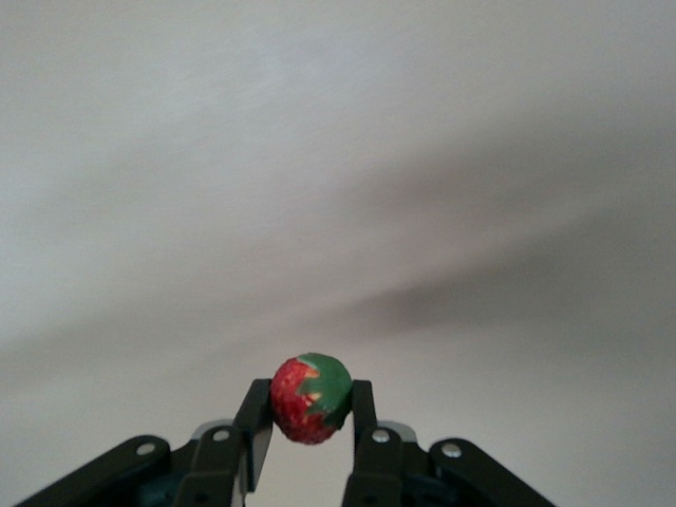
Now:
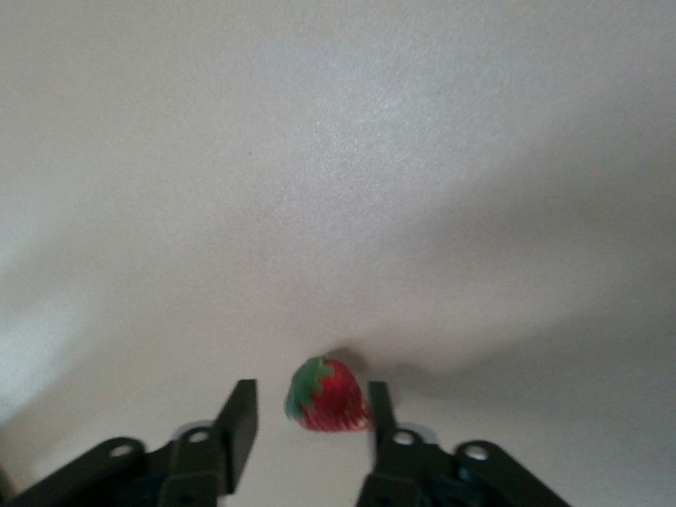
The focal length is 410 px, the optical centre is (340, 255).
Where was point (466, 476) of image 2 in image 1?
on the gripper
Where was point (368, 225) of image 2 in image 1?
[226, 316]
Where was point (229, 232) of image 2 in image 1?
[128, 301]
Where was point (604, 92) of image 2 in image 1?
[362, 277]
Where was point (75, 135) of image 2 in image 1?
out of view
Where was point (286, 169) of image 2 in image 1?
[175, 271]
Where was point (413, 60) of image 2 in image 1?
[264, 231]
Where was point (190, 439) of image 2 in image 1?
on the gripper
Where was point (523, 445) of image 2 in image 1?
[304, 445]
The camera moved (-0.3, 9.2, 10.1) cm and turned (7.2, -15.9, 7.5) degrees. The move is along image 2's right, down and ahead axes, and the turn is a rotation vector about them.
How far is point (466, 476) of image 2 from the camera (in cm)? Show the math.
In image 1: it moves with the camera, so can't triangulate
Depth by eye ≈ 10.2 cm
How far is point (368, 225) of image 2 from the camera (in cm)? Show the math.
In image 1: (226, 316)
Lens distortion: small
With the camera's turn undone = (226, 316) rotated by (-7.2, 15.9, -7.5) degrees = (353, 374)
Disparity in y = 374 − 225 = 149 px
Pixels from centre = 374 − 255 = 119 px
Depth = (focal length × move down − pixels from centre × move ahead) / disparity = (410 × 9.2 − 119 × 10.1) / 149 = (3772 − 1201.9) / 149 = 2570.1 / 149 = 17.2 cm
